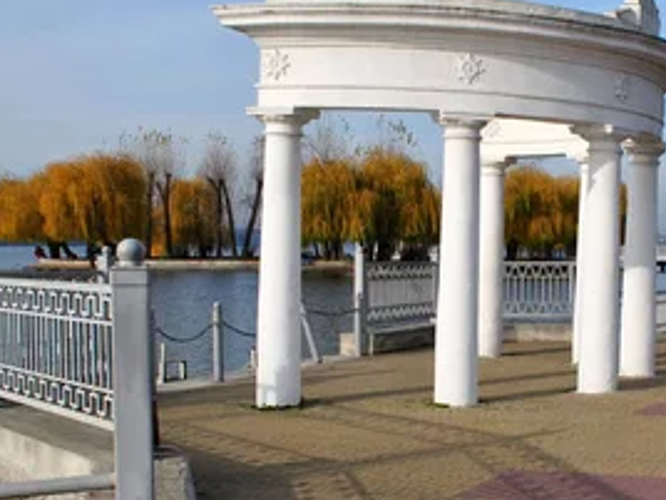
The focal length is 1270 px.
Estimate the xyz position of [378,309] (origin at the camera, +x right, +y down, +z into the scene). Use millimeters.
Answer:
(728, 942, 20017)

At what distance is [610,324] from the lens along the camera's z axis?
47.5ft

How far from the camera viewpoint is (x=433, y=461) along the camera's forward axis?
10150 millimetres

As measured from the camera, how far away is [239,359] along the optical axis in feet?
102

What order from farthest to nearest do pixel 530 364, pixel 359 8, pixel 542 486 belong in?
pixel 530 364, pixel 359 8, pixel 542 486

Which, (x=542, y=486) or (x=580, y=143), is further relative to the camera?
(x=580, y=143)

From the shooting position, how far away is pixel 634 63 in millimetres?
14068

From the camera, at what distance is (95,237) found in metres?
80.8

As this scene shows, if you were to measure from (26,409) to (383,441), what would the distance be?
332cm

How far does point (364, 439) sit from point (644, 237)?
19.6 ft

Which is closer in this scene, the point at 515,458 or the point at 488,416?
the point at 515,458

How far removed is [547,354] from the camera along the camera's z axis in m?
19.5

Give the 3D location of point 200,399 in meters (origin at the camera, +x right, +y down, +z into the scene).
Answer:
(-1.46, 1.66, 14.30)

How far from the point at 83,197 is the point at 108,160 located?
309cm

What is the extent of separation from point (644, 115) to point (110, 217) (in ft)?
226

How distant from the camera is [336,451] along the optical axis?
1061 cm

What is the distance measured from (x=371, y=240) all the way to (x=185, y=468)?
225 feet

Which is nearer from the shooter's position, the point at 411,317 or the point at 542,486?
the point at 542,486

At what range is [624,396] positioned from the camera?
1441 centimetres

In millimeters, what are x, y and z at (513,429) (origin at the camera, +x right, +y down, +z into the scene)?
(1705, 1701, 11880)

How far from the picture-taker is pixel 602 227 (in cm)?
1433

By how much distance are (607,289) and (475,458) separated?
474 centimetres

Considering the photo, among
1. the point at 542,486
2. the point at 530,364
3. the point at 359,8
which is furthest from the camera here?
the point at 530,364
